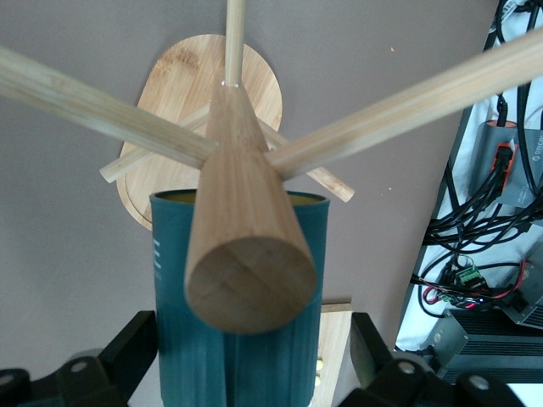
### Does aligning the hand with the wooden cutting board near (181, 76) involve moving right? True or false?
False.

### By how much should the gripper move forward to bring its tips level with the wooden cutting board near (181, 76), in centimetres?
14.6 cm.

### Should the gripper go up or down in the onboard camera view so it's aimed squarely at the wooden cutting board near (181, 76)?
Up.

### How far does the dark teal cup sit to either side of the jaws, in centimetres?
Left by 0.9 cm.

